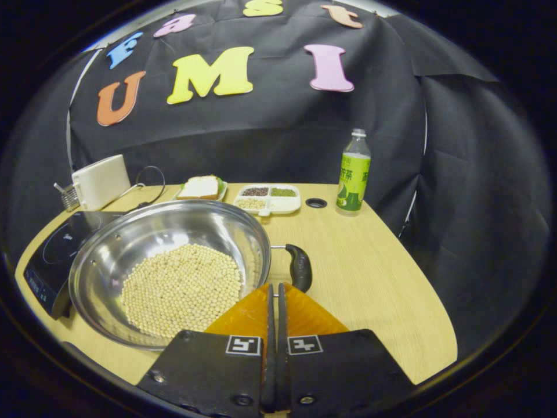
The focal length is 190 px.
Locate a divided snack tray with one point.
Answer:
(267, 198)

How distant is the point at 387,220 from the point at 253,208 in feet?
2.24

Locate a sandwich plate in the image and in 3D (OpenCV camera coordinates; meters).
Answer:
[201,187], at (-0.212, -0.067, 0.479)

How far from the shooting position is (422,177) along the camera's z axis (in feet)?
2.08

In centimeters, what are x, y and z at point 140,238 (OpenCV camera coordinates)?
(-22.4, 5.4, 24.0)

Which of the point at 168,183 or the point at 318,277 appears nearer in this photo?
the point at 318,277

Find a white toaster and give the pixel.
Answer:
[100, 181]

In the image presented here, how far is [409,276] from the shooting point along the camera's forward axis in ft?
0.73

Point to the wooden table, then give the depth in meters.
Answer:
[364,278], 0.232 meters

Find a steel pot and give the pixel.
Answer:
(91, 261)

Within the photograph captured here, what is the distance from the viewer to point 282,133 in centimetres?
64.3

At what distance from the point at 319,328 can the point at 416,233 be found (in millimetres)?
884

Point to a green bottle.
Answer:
(354, 174)

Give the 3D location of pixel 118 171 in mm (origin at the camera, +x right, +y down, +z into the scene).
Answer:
(-587, -163, 486)

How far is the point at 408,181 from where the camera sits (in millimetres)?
680

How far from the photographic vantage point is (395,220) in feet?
2.55

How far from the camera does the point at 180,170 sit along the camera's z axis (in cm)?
69.3

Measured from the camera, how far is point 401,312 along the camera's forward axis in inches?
6.54

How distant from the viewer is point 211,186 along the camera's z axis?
48.8 cm

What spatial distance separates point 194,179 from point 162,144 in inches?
12.52

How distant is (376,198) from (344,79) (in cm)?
57.9

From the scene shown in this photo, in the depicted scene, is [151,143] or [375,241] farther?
[151,143]

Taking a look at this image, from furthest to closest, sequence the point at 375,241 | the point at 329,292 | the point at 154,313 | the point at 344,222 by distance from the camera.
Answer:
the point at 344,222
the point at 375,241
the point at 329,292
the point at 154,313
